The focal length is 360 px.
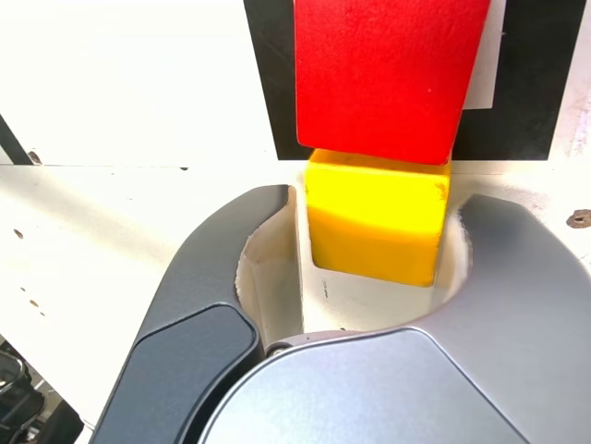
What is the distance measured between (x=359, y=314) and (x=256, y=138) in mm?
108

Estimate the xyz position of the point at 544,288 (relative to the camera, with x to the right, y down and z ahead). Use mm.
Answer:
(48, 12, 68)

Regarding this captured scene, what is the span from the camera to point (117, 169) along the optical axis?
196mm

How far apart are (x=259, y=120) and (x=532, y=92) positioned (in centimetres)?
9.5

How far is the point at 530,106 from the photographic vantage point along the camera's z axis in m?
0.11

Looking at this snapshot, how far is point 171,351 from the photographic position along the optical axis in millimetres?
66

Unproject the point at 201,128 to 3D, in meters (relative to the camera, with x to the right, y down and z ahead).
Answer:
(-0.040, -0.042, 0.160)

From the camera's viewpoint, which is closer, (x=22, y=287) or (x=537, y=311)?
(x=537, y=311)

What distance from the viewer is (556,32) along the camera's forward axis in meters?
0.10

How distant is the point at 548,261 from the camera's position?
74 mm

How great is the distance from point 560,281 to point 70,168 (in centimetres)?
23.6

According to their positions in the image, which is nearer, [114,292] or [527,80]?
[527,80]

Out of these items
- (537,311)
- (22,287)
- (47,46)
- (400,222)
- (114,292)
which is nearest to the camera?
(537,311)

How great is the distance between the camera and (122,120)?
0.571 feet

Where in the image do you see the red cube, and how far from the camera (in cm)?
(389, 75), 8.2 cm

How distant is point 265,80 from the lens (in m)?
0.14

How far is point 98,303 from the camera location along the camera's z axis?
1.015 ft

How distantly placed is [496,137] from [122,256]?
233 millimetres
